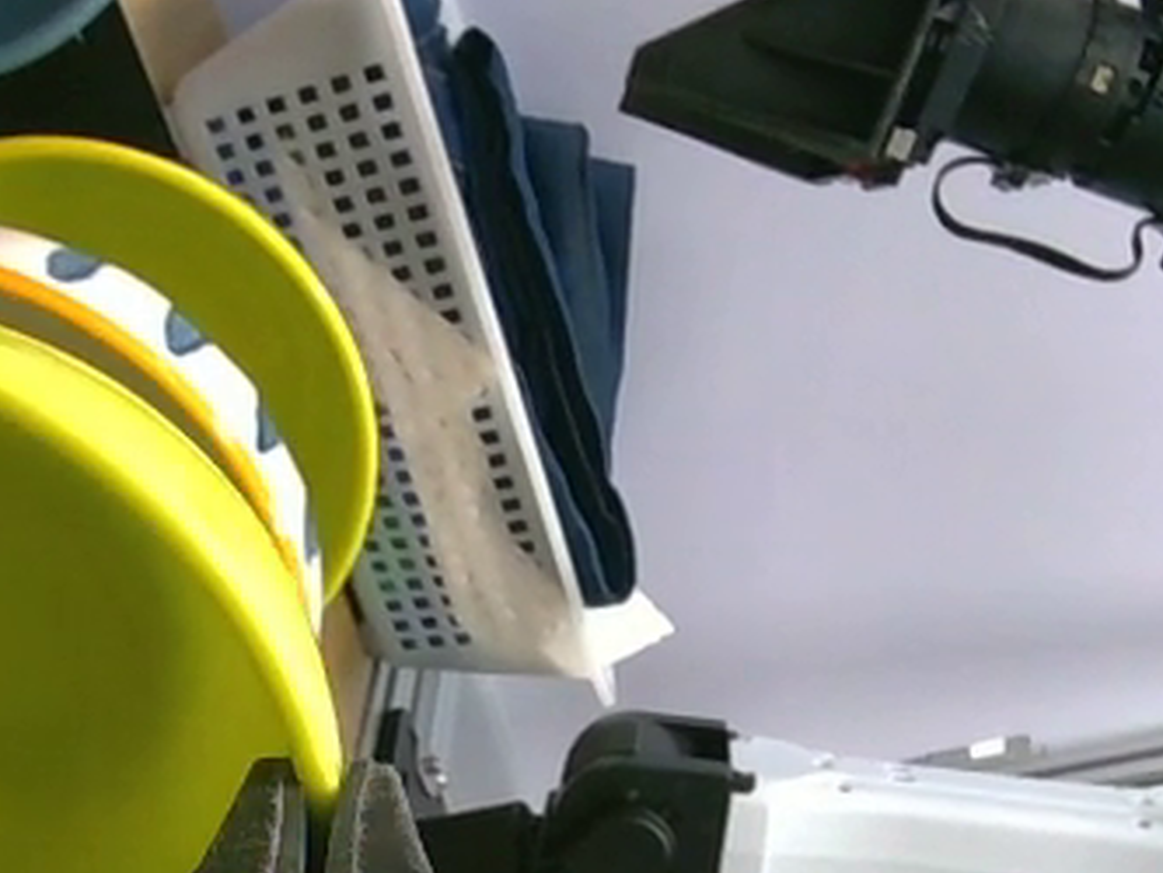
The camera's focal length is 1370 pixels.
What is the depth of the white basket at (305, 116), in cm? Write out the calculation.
Physical size ≈ 29.1 cm
Edges: (294, 1), (518, 673)
Apparent size = √((518 − 294)² + (673 − 1)²) = 708 px
Distance from the camera = focal length × physical size ÷ apparent size = 1370 × 29.1 ÷ 708 = 56.3 cm
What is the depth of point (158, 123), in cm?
33.0
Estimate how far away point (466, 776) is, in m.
0.76
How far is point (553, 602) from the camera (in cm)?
58.6
